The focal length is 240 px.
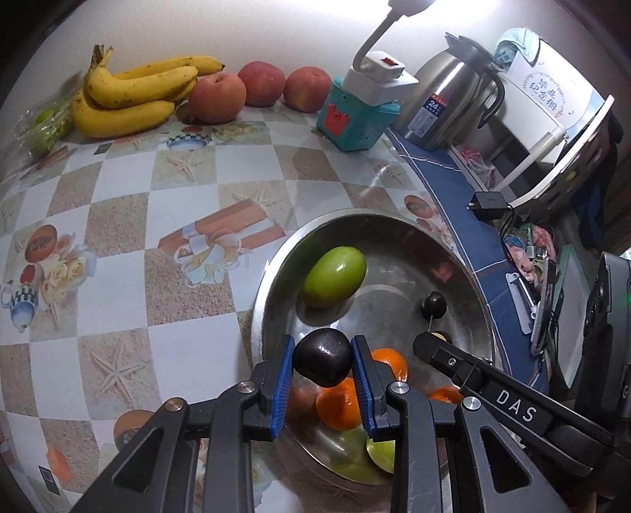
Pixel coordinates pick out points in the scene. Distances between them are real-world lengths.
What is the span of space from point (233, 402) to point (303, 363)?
0.146 feet

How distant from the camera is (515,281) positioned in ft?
1.085

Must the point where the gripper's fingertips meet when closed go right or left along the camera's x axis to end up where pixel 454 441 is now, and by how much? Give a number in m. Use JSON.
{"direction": "right", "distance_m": 0.044}

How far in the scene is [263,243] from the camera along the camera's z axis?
19.3 centimetres

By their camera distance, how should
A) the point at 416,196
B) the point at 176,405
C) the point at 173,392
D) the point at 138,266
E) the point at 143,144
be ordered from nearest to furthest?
the point at 176,405 < the point at 173,392 < the point at 138,266 < the point at 143,144 < the point at 416,196

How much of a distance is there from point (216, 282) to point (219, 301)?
1.5 cm

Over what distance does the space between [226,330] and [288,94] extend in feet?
1.102

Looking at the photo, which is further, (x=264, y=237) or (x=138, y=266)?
(x=264, y=237)

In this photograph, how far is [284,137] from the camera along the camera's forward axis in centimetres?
26.3

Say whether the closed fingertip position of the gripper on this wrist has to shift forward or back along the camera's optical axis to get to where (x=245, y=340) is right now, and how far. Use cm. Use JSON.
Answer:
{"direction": "forward", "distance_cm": 2.7}

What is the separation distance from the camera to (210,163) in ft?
0.675

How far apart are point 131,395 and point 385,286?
8.94 inches

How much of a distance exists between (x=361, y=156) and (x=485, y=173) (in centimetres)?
41.0

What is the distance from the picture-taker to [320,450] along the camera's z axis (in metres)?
0.124

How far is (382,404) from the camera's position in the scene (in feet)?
0.230

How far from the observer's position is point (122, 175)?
0.538 feet

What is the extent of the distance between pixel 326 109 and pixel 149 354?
330 mm

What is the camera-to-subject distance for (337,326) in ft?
0.611

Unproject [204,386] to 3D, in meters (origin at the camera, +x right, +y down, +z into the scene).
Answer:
(-0.075, 0.071, 0.134)

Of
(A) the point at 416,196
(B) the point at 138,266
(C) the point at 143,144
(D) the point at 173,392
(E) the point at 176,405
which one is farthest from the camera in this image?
(A) the point at 416,196

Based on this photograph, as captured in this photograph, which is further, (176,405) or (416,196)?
(416,196)

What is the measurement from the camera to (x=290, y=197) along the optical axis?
0.726 ft

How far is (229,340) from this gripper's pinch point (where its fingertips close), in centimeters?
6.6

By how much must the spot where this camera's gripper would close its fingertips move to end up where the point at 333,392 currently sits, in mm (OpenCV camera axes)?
(9, 37, 10)

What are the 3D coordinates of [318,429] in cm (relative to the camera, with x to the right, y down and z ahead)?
(-0.1, 10.3, 14.3)

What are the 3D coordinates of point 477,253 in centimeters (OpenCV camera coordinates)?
(24.4, -3.7, 31.5)

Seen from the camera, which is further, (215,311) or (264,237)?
(264,237)
